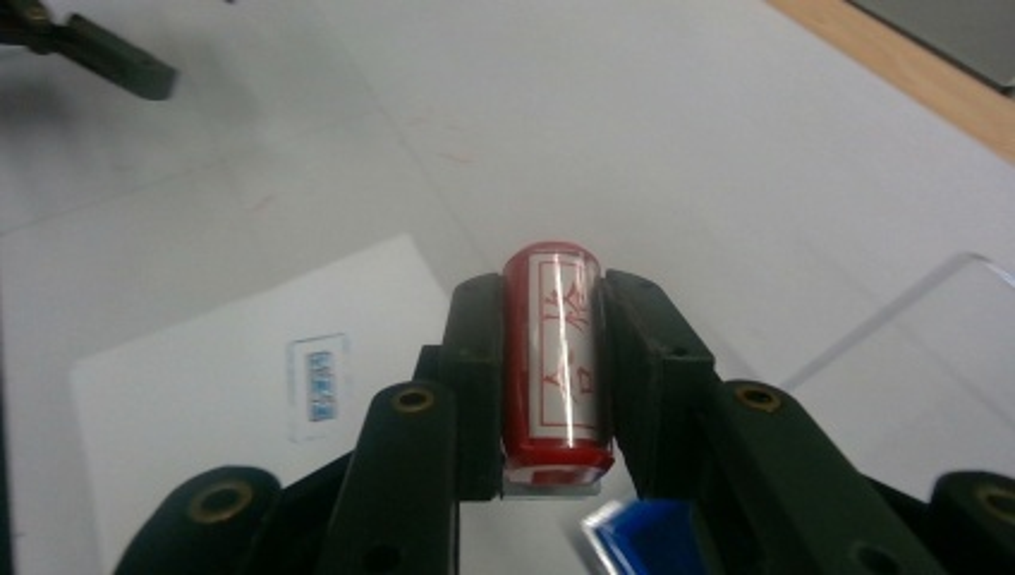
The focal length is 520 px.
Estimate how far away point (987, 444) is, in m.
0.208
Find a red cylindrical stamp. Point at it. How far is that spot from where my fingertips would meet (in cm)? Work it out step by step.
Where the fingertips would meet: at (547, 317), depth: about 11.2 cm
Red cylindrical stamp: at (554, 401), depth: about 8.5 cm
Ahead = object depth - fingertip depth = 8.5 - 11.2 = -2.7 cm
Right of the fingertips: about -0.1 cm
Down from the fingertips: about 1.2 cm
Straight-line distance = sqrt(ahead^2 + right^2 + down^2) = sqrt((-2.7)^2 + (-0.1)^2 + 1.2^2) = 3.0 cm
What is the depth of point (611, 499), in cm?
19.1
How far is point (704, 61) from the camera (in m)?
0.342
